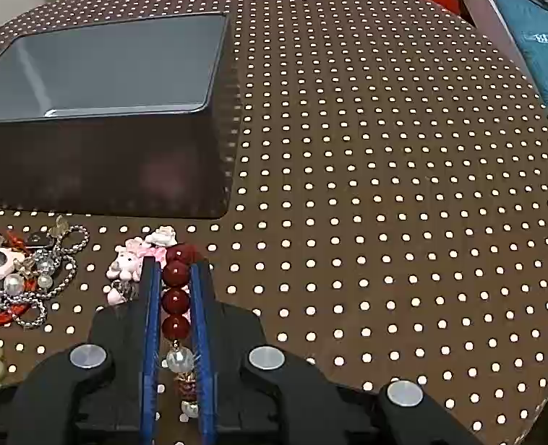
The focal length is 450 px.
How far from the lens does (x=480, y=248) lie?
0.675 feet

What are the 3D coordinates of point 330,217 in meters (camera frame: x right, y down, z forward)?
(0.028, -0.002, 0.220)

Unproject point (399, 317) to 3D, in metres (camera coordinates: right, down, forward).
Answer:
(0.055, 0.041, 0.186)

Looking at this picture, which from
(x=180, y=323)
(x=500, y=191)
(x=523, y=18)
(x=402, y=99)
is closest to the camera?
(x=180, y=323)

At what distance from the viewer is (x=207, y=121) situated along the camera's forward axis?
0.580 feet

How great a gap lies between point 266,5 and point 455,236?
26.8cm

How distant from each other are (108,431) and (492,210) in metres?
0.214

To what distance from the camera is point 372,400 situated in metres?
0.080

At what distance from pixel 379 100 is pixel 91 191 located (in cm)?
18.4

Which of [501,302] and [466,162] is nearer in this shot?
[501,302]

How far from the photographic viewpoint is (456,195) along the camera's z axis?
22.8cm

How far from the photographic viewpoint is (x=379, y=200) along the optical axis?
22.7 centimetres

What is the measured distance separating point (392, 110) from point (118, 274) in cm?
18.8

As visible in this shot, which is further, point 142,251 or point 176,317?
point 142,251

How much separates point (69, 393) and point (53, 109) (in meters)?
0.266

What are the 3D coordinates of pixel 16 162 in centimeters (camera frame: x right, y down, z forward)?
(-12.7, -2.8, 19.5)

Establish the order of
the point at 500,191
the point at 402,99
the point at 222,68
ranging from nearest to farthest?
the point at 222,68 < the point at 500,191 < the point at 402,99

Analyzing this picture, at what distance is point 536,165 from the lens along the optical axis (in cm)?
23.7

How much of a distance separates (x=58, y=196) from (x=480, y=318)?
0.708 ft

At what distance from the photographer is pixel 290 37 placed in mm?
327

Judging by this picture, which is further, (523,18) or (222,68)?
(523,18)

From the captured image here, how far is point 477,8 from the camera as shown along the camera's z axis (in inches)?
44.39

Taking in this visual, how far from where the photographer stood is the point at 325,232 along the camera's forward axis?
214 millimetres
